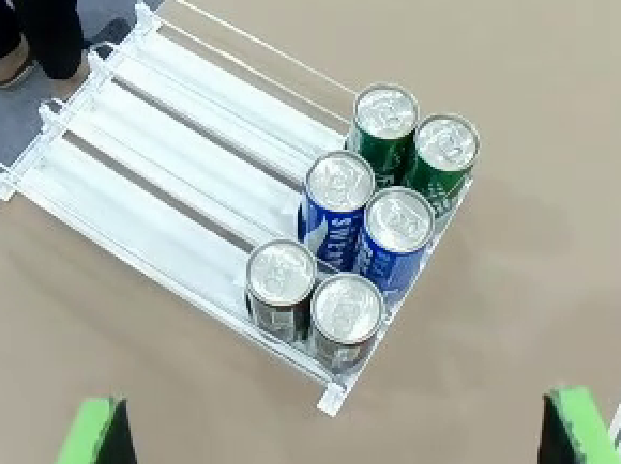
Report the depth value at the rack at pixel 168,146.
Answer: 71.9 centimetres
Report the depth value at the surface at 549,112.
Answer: 75.9 centimetres
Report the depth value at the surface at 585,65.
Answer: 78.5 centimetres
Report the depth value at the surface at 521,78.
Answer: 77.4 centimetres
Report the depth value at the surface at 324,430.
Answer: 63.1 centimetres
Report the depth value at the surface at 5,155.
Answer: 172.7 centimetres
